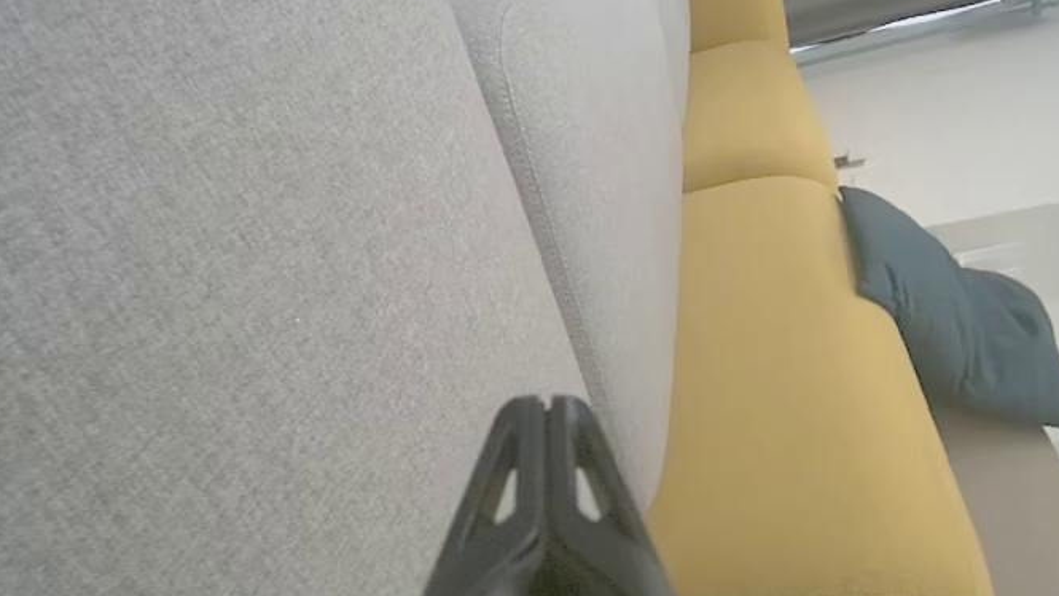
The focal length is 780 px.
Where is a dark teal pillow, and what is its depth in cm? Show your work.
Position in the image: (964, 321)
Endpoints: (887, 201), (1035, 428)
Span in pixels = sqrt((1035 - 887)^2 + (428 - 201)^2) = 271 px
Physical span: about 46.2 cm
Depth = focal length * physical span / span in pixels = 780 * 46.2 / 271 = 133.0 cm
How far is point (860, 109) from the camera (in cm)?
274.4
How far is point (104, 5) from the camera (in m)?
0.165
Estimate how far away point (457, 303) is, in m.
0.306
